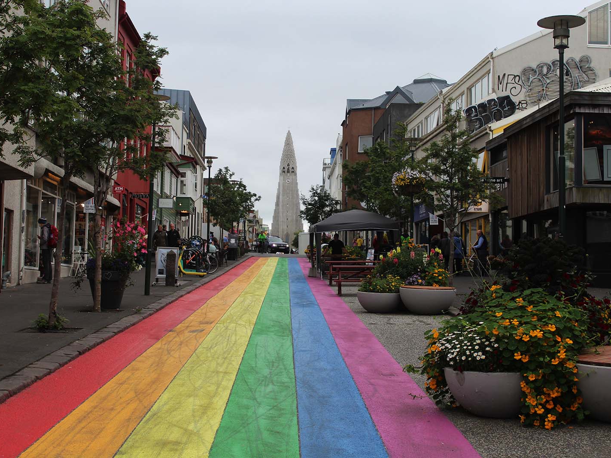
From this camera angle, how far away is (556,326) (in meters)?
5.79

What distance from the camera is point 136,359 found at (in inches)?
353

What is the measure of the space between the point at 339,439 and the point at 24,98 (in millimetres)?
5254

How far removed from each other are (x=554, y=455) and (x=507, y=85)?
3302 cm

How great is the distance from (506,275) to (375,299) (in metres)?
6.10

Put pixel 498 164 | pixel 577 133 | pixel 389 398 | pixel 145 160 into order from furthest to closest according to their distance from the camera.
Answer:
pixel 498 164
pixel 577 133
pixel 145 160
pixel 389 398

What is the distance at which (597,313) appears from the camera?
669 cm

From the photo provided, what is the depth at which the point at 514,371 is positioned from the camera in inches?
228

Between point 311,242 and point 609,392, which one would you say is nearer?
point 609,392

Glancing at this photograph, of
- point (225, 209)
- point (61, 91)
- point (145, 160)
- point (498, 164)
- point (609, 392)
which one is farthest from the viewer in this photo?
point (225, 209)

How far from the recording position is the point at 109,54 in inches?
460

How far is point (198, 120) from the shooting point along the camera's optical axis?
259 feet

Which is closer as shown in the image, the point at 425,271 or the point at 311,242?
the point at 425,271

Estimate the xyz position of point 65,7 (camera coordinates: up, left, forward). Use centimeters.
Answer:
(315, 341, 991)

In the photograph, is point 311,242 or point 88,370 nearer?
point 88,370

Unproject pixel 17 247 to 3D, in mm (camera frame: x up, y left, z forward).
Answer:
(-516, 8243, 19959)

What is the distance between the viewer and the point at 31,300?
15.3 metres

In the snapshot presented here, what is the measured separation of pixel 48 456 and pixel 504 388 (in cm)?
357

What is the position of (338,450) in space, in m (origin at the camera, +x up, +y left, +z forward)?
(-1.65, -0.25, 5.24)

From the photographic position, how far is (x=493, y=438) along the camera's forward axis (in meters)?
5.46

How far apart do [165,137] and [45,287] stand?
7.01m

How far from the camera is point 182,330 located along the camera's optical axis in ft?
38.8

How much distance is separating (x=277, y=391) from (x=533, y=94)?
32.2 meters
